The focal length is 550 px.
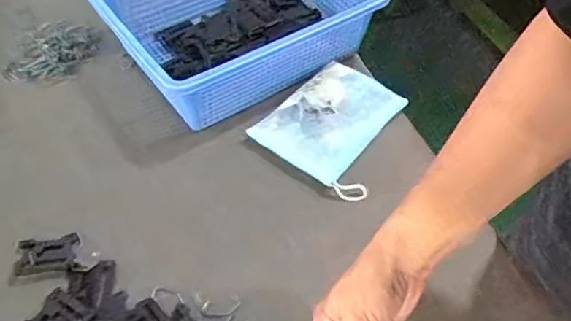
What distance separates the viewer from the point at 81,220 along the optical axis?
1.891 ft

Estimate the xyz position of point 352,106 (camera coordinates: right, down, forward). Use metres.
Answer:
(0.081, -0.064, 0.644)

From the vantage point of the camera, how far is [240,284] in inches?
21.17

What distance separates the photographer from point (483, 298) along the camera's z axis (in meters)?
0.518

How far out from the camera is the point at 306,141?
60.3 centimetres

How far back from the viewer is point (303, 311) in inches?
20.26

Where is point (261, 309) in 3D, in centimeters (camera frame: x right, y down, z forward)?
(-2.1, 13.9, 51.7)

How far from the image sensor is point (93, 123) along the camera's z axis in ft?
2.269

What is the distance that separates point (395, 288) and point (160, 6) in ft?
1.727

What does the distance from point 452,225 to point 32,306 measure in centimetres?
38.4

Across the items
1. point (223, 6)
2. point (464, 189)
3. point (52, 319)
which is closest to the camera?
point (464, 189)

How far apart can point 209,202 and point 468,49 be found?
169.2cm

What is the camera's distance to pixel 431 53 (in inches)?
78.02

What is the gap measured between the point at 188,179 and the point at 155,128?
0.087m

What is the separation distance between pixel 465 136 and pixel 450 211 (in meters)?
0.052

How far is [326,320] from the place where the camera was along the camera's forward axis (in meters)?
0.392

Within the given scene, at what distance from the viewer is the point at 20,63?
0.729 metres

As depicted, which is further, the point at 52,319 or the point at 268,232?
the point at 268,232

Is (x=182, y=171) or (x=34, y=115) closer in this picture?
(x=182, y=171)

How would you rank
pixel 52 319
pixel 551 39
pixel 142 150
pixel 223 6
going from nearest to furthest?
pixel 551 39 → pixel 52 319 → pixel 142 150 → pixel 223 6

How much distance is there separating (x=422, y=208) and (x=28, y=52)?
0.588m

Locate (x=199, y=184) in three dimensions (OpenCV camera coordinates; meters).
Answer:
(-0.092, 0.026, 0.615)

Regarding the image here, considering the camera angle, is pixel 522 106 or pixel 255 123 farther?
pixel 255 123
